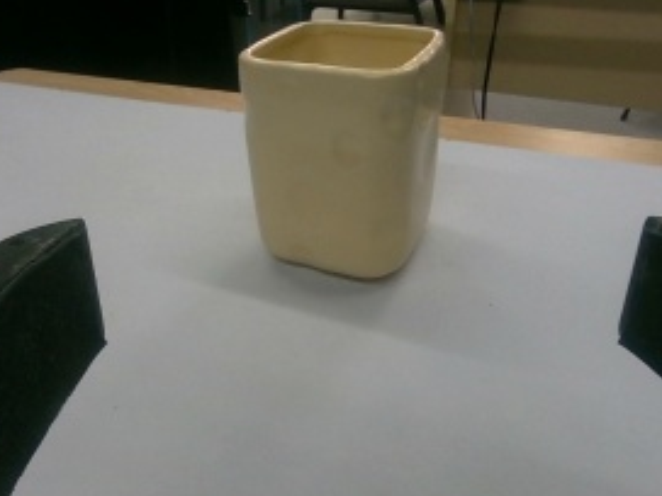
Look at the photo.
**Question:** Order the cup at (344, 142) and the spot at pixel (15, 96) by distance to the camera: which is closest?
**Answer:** The cup at (344, 142).

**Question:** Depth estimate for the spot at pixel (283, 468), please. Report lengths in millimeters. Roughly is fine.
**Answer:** ~191 millimeters.

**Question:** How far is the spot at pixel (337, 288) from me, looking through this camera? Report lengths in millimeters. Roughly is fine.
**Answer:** ~274 millimeters.

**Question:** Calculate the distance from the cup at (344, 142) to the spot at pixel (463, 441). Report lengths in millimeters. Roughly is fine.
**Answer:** ~130 millimeters.

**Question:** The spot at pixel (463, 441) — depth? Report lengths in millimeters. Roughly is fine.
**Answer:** ~197 millimeters.

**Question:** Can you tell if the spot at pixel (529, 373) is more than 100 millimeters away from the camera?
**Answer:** Yep.

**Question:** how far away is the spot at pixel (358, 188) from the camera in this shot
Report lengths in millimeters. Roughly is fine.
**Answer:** ~241 millimeters.

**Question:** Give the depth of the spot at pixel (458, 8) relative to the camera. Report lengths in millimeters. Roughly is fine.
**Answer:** ~1453 millimeters.

